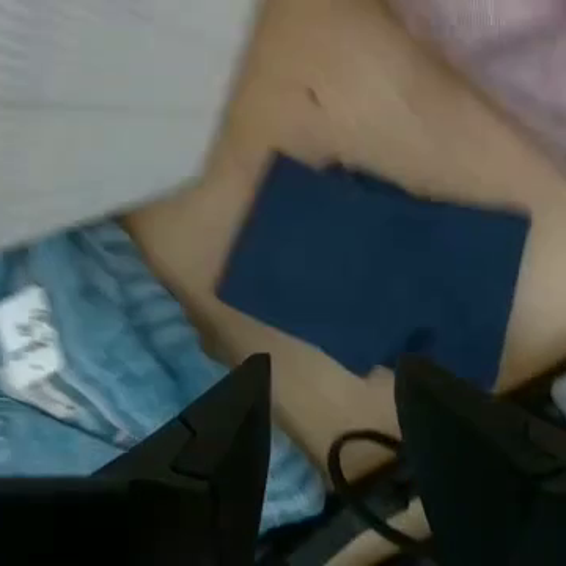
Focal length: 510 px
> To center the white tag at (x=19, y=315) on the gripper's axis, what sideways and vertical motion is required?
0.158 m to the left, 0.059 m down
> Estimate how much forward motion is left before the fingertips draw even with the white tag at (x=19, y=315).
Around 0.163 m
